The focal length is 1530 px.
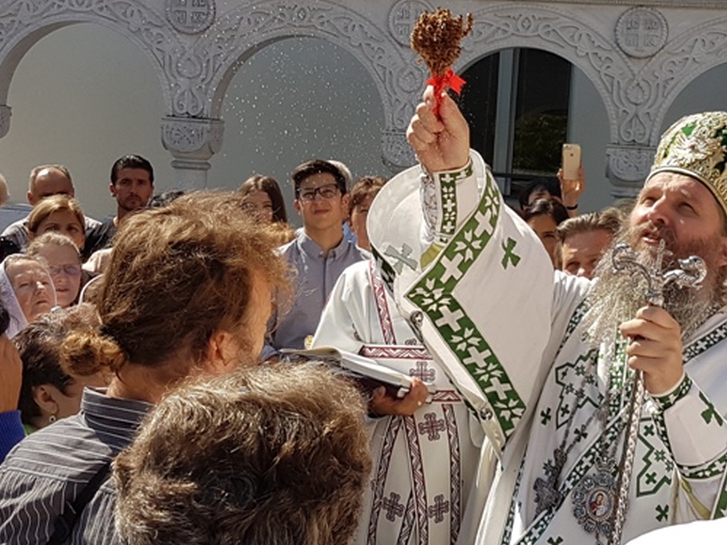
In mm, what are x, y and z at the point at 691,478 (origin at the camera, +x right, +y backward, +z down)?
(632, -2934, 398)

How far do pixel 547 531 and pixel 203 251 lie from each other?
97 centimetres

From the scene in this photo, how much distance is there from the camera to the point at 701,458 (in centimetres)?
290

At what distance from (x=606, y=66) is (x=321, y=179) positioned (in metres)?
3.42

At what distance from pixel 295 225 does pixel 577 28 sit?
8.28 feet

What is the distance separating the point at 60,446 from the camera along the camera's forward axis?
2.43 m

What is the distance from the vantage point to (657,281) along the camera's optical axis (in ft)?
10.4

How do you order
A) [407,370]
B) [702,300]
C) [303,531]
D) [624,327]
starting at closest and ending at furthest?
[303,531], [624,327], [702,300], [407,370]

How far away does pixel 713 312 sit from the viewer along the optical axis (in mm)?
3228

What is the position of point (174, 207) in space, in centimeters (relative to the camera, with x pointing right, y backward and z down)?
(-32, -266, -11)

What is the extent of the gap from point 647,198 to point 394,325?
5.17 ft

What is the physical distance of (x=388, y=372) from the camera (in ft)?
12.5

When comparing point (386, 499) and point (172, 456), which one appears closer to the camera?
point (172, 456)

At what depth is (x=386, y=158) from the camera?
10.3 meters

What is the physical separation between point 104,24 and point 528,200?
12.3ft

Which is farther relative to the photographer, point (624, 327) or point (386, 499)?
point (386, 499)

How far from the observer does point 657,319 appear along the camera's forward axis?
8.68ft

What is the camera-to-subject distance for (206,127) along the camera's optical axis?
433 inches

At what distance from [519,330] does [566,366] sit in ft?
0.42

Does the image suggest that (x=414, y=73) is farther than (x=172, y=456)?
Yes

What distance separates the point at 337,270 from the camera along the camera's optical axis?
7587mm

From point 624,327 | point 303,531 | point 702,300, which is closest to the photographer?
point 303,531

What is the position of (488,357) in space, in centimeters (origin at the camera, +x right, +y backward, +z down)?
(27, -332, 18)
